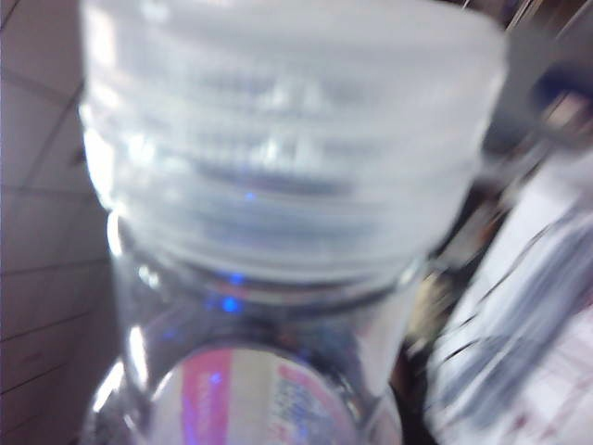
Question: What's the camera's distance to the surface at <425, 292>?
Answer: approximately 32.3 inches

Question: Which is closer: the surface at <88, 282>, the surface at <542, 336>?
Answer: the surface at <542, 336>

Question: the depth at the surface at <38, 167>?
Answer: approximately 103.7 inches

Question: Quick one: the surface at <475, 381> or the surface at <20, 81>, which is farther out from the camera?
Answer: the surface at <20, 81>

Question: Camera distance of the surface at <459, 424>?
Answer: approximately 20.5 inches

